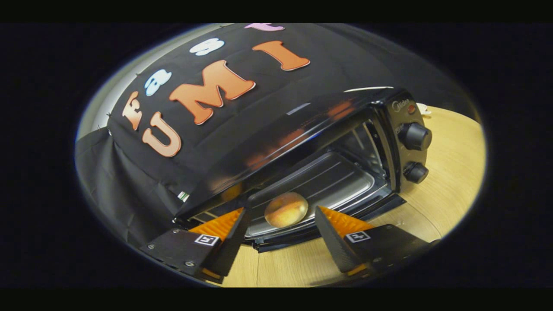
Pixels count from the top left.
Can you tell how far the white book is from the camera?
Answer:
No white book in view, so I can't say.
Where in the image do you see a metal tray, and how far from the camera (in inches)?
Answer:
<328, 179>, 9.0 inches
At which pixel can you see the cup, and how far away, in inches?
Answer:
I can't find the cup in this picture.
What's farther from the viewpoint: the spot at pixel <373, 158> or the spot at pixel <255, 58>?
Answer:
The spot at pixel <255, 58> lies farther out.
